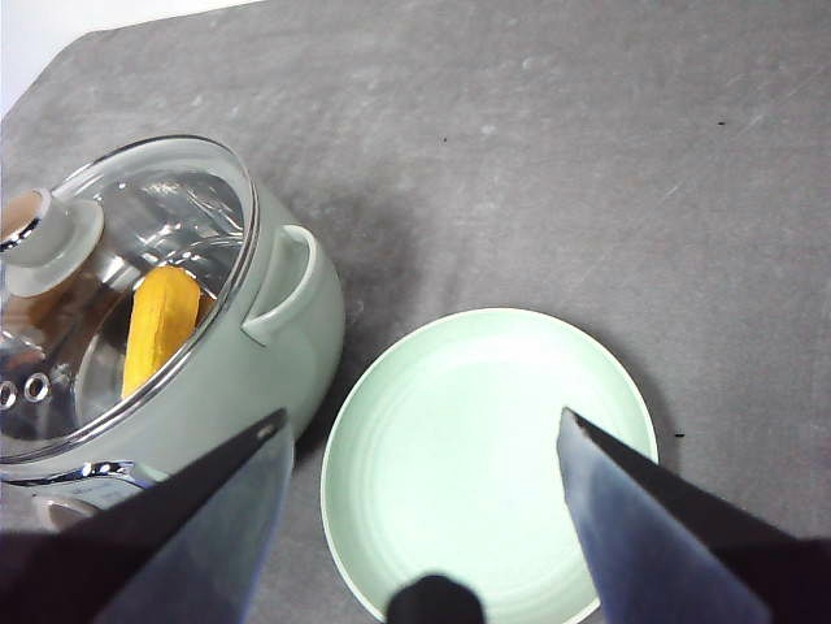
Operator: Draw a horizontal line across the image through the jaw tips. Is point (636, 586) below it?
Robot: Yes.
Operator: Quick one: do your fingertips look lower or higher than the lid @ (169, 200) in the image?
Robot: The fingertips are lower in the image.
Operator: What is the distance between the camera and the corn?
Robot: Depth: 423 mm.
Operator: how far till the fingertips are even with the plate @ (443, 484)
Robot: 181 mm along the approach axis.
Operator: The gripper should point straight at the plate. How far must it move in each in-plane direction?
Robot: Move 11 mm right and 157 mm down to align with the plate.
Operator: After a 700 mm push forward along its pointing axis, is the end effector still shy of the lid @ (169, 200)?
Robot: No.
